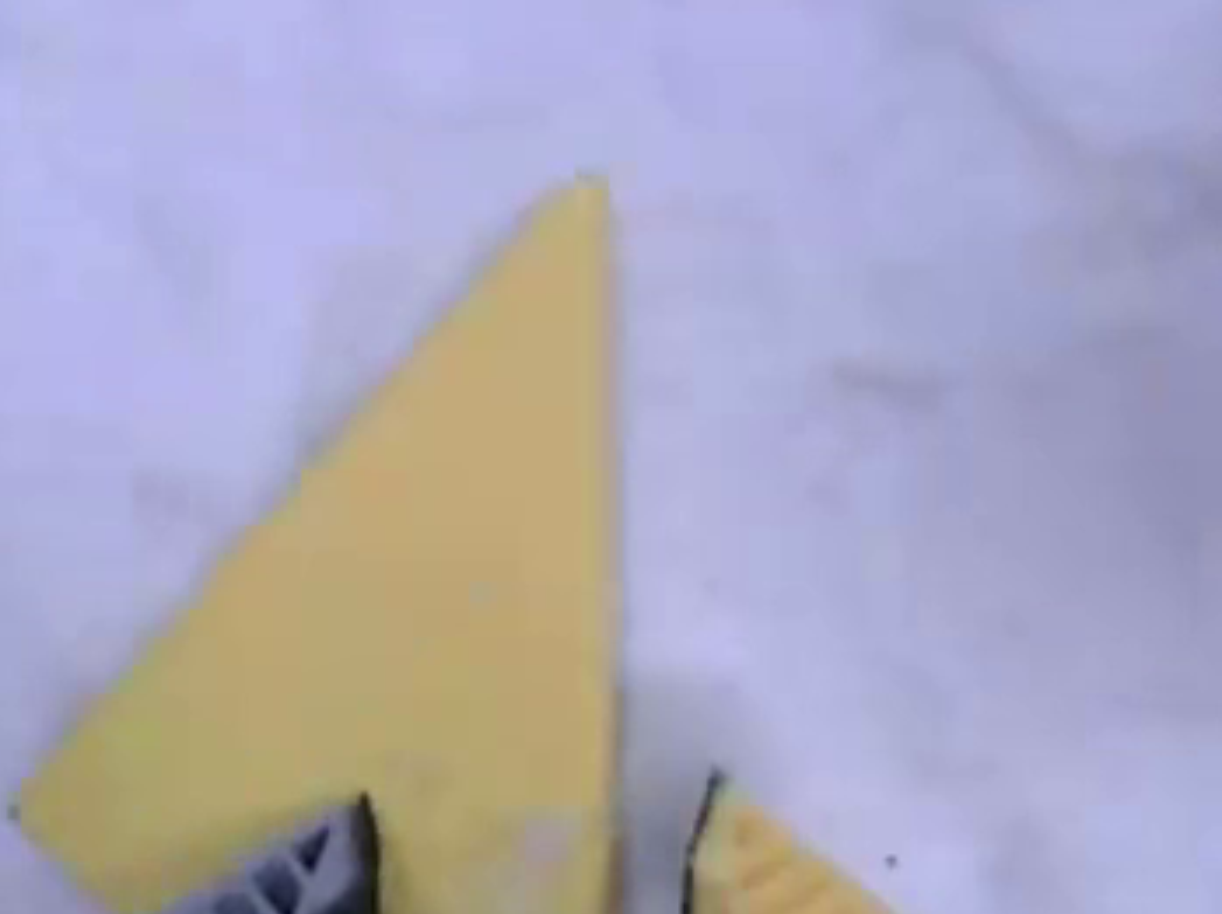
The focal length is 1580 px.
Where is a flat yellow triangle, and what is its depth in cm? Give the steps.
Position in the image: (439, 653)
Endpoints: (26, 777), (617, 773)
Span in the image = sqrt((617 - 26)**2 + (777 - 773)**2) = 591 px
Physical span ~ 5.0 cm
Depth = focal length * physical span / span in the image = 1580 * 5.0 / 591 = 13.4 cm
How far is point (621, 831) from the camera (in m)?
0.124
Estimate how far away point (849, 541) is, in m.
0.117
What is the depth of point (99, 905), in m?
0.136
